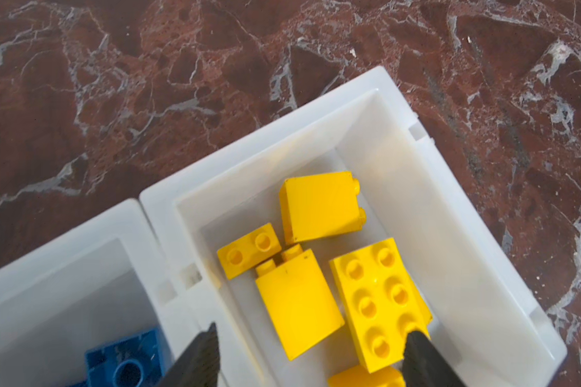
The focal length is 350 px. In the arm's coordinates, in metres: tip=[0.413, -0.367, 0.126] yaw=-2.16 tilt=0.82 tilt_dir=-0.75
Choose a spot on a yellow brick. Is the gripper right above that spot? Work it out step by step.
Yellow brick: at (318, 199)
Spot straight below the gripper: (281, 325)
Gap right in the picture ~ 0.019 m
Gap up in the picture ~ 0.058 m
Picture right, in the arm's axes = (cos(yaw), sin(yaw)) = (cos(-2.16), sin(-2.16)) = (-0.556, -0.831)
Picture up, in the arm's axes = (-sin(yaw), cos(yaw)) = (0.831, -0.556)
Move = gap right * picture right + gap up * picture up = 0.019 * (-0.556, -0.831) + 0.058 * (0.831, -0.556) = (0.038, -0.048) m
Goal = tip + move = (0.413, -0.367) + (0.038, -0.048) = (0.451, -0.415) m
Distance to move = sqrt(0.038**2 + (-0.048)**2) = 0.061 m
Lined up (within 0.02 m)? 0.061 >= 0.02, so no
